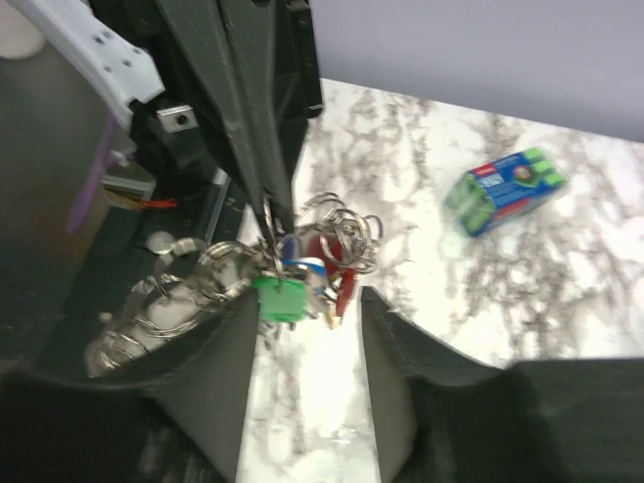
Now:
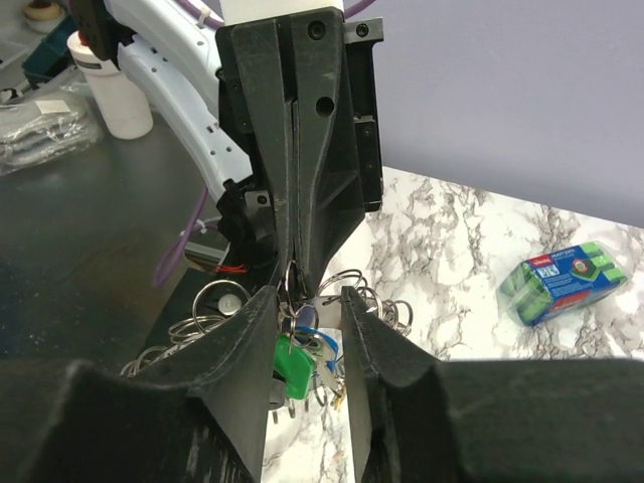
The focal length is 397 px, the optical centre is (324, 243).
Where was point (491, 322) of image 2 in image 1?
[437, 236]
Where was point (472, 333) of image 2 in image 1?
[418, 249]
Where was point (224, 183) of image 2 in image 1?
[130, 105]
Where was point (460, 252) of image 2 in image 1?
[405, 167]
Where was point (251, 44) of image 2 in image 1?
out of view
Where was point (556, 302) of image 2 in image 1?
[499, 211]
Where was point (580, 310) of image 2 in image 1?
[521, 217]
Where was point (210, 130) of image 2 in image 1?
[99, 41]
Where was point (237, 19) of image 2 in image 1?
out of view
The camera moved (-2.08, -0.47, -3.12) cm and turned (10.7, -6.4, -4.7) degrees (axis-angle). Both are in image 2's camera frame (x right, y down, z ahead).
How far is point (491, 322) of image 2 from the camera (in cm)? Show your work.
Match in image 1: (437, 236)
Lens distortion: small
Without the rotation = (437, 236) rotated by (-10.7, 6.4, 4.7) degrees = (486, 324)
Shift in x = 486 - 491 = -5 px, too small to triangulate
Depth by eye ~ 52.5 cm
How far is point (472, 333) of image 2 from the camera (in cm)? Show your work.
Match in image 1: (418, 249)
Lens distortion: small
Without the rotation = (418, 249) rotated by (-10.7, 6.4, 4.7) degrees = (465, 336)
Shift in x = 465 - 472 = -7 px, too small to triangulate
Depth by eye ~ 51.4 cm
